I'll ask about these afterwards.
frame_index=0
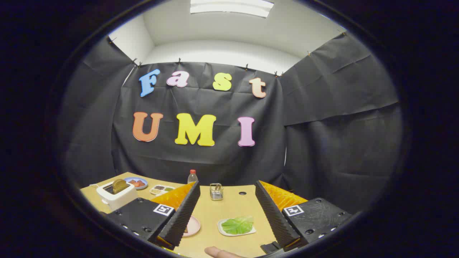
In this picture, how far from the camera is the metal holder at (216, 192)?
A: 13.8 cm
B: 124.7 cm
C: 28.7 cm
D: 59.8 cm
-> D: 59.8 cm
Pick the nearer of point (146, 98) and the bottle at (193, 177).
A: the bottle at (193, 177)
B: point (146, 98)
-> A: the bottle at (193, 177)
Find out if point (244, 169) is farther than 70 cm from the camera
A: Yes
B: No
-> A: Yes
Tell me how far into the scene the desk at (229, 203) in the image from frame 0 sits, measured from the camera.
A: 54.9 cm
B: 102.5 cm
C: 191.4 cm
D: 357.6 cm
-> A: 54.9 cm
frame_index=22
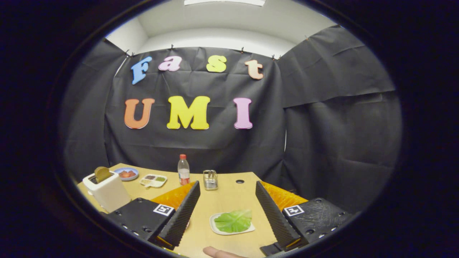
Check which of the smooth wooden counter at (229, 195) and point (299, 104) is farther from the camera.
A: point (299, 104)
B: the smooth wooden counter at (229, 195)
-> A: point (299, 104)
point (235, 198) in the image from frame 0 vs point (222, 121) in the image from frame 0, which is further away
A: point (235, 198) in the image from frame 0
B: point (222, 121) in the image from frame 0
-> B: point (222, 121) in the image from frame 0
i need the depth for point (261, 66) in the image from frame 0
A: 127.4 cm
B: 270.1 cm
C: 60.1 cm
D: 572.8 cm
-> A: 127.4 cm
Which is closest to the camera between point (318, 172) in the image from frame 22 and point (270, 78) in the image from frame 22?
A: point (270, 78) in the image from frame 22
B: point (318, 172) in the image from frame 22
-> B: point (318, 172) in the image from frame 22
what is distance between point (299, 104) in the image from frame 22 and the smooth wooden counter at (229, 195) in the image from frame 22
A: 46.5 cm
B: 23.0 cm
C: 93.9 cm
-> C: 93.9 cm
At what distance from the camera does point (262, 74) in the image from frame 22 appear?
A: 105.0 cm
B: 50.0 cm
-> A: 105.0 cm
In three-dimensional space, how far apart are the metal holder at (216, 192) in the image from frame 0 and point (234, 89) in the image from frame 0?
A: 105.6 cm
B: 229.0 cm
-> A: 105.6 cm
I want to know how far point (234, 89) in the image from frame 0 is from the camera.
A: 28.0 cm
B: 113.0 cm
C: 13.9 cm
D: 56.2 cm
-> B: 113.0 cm
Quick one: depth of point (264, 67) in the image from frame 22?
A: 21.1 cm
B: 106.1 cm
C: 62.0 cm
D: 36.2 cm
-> B: 106.1 cm
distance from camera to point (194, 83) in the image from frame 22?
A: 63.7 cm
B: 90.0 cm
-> B: 90.0 cm
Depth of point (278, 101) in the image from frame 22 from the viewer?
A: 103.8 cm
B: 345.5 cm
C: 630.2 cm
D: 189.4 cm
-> A: 103.8 cm
